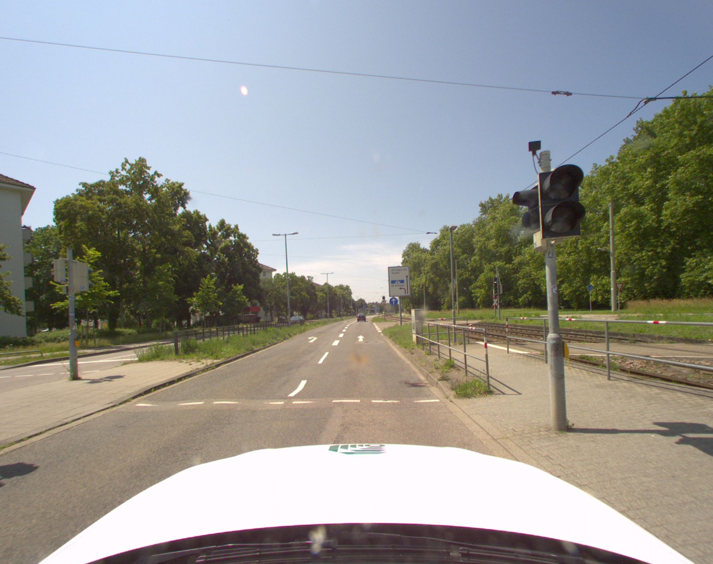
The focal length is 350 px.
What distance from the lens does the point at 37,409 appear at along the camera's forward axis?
17.8 feet

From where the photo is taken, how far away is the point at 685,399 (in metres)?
4.34

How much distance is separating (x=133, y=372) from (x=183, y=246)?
3126 centimetres

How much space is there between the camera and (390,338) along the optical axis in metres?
17.8

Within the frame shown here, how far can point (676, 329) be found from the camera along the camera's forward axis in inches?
493

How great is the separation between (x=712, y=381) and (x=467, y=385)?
173 inches

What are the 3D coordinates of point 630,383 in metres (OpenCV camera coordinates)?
(4.34, 1.60, 5.43)

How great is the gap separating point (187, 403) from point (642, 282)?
45767mm

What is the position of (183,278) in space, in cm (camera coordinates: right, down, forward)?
(-2123, -30, 4221)

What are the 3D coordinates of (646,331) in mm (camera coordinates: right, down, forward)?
(11260, 1922, 13489)

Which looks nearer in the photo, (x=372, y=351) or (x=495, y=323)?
(x=372, y=351)

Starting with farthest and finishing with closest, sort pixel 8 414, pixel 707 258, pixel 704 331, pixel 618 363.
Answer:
pixel 707 258 → pixel 704 331 → pixel 618 363 → pixel 8 414

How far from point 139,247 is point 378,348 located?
3241cm

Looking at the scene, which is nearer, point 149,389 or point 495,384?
point 495,384

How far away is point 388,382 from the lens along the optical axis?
739cm

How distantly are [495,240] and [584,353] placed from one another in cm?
6956

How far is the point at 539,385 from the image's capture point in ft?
19.5

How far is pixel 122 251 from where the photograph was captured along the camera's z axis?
30010mm

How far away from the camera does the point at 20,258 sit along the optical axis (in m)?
31.4

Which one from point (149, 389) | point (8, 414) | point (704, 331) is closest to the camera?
point (8, 414)

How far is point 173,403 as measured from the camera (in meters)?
6.00

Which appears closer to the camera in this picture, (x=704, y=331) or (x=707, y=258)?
(x=704, y=331)

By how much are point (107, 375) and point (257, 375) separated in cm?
396
